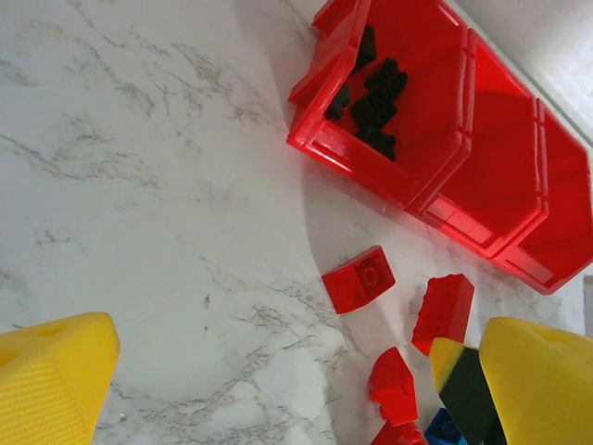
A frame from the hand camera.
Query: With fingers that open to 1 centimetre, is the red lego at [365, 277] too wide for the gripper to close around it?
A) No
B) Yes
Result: B
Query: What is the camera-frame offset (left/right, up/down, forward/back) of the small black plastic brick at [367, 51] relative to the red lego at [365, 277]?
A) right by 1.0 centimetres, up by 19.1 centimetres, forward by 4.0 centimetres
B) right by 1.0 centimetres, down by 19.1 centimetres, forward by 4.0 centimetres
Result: A
